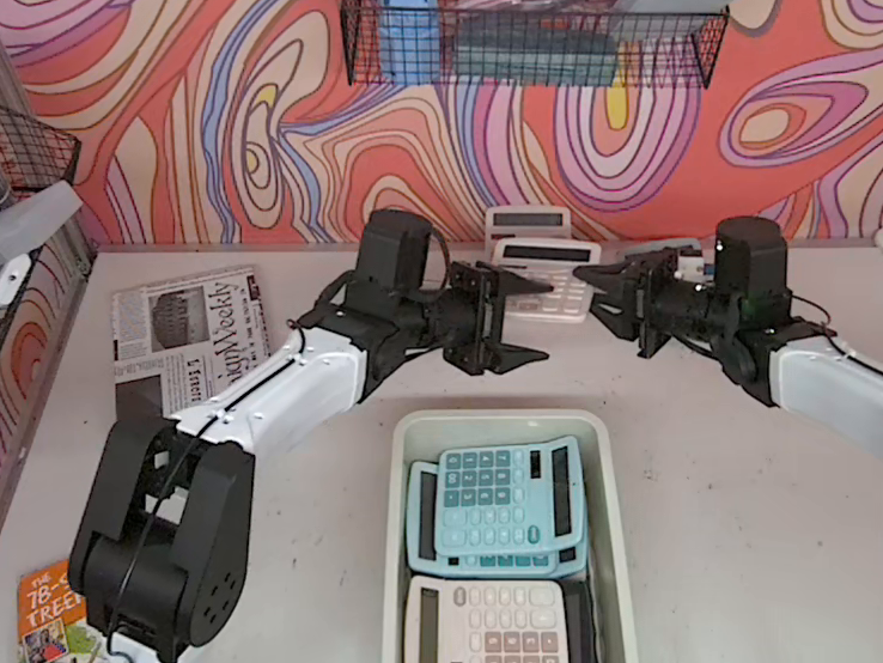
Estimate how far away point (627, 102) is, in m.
1.10
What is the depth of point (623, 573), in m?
0.78
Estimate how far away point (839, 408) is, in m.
0.66
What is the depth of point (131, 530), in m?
0.54
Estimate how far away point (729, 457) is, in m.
1.01
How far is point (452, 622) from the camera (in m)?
0.81
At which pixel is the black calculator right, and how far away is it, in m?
(580, 612), 0.813 m
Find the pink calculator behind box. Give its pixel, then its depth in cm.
(462, 634), 79.8 cm
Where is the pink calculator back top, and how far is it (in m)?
(503, 223), 1.220 m
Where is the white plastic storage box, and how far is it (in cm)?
(509, 598), 82.0 cm
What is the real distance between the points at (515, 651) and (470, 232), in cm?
62.7
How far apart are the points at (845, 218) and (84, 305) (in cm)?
106.3
